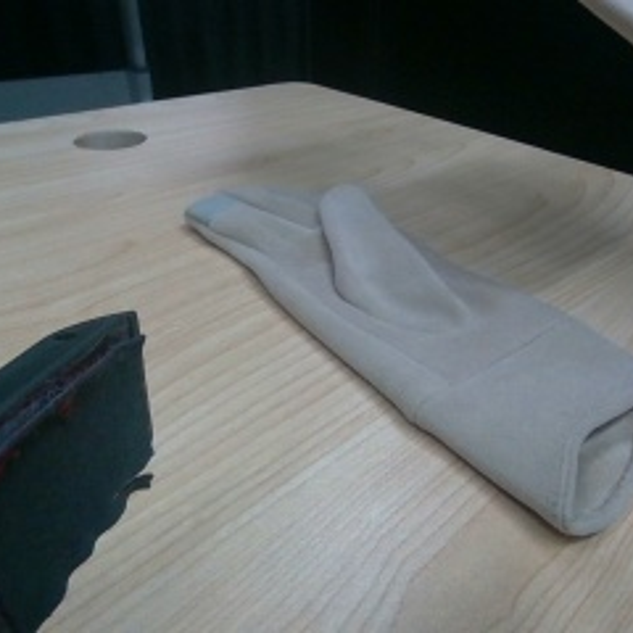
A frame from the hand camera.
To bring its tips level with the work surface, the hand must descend 2.5 in.
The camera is 5.2 in above the work surface.
